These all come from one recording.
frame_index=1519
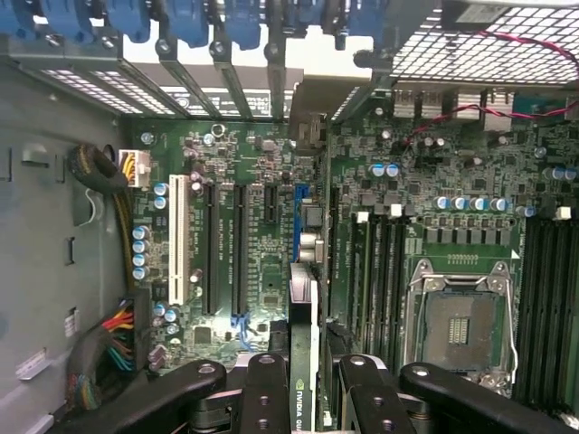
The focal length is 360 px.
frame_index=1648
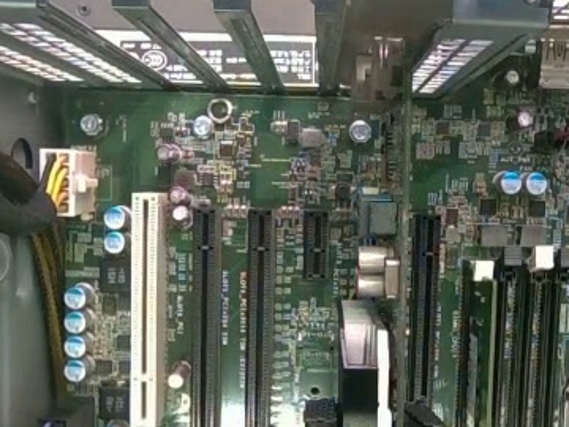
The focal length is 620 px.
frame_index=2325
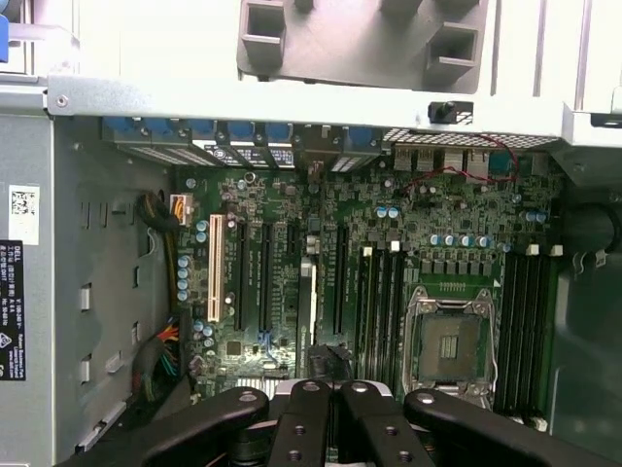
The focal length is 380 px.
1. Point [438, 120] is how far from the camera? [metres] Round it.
0.17 m
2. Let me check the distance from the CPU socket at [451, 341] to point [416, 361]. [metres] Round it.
0.03 m
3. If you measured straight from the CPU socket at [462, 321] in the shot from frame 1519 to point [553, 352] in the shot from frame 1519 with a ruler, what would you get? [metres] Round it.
0.07 m
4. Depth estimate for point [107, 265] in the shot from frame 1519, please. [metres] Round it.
0.22 m
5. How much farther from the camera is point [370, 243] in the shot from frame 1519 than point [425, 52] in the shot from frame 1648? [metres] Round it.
0.09 m
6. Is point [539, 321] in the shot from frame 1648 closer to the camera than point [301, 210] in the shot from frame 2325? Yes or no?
yes
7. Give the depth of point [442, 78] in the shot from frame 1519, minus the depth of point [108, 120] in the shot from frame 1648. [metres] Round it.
-0.04 m
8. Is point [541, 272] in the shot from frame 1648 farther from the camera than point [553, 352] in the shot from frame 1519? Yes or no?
no
